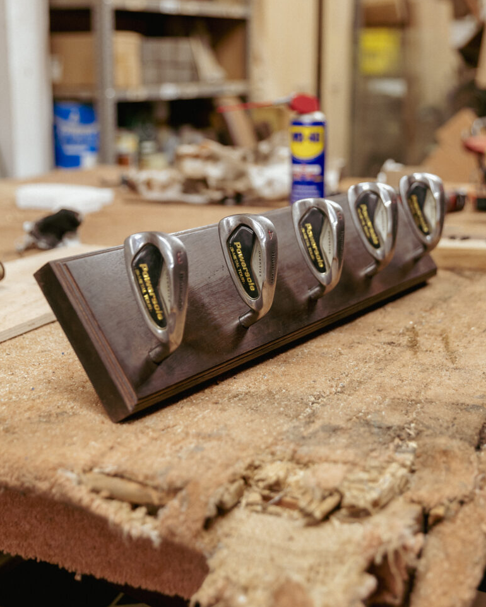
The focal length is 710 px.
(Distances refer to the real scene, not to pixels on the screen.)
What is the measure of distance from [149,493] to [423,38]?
5044 mm

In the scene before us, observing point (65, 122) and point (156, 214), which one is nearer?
point (156, 214)

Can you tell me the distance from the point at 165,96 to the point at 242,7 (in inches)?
35.9

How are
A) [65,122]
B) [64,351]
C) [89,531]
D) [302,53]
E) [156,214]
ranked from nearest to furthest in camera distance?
[89,531] → [64,351] → [156,214] → [65,122] → [302,53]

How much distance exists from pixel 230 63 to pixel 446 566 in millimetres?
4252

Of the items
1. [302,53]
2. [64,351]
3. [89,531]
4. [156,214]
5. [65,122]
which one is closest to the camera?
[89,531]

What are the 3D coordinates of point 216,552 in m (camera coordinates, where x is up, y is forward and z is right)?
(-0.16, 0.45, -0.02)

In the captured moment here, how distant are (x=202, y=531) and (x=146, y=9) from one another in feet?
11.0

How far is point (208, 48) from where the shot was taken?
4.17 meters

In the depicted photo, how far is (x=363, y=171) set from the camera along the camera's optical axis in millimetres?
5137

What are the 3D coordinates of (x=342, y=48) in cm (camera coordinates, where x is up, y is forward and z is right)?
(178, 495, 69)

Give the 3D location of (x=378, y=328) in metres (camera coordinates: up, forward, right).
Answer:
(-0.03, 0.84, 0.16)

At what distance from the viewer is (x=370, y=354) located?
29.6 inches

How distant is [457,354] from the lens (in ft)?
2.47

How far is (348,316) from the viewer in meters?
0.87

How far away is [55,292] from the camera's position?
1.95 ft

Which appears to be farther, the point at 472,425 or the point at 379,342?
the point at 379,342

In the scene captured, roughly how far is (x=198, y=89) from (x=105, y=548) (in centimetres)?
357

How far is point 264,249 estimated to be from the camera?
0.65 meters

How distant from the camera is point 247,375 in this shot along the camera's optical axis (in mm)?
690

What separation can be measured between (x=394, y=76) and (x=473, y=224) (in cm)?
400

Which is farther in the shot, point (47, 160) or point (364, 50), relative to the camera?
point (364, 50)

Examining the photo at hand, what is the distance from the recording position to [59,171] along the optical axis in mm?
2393
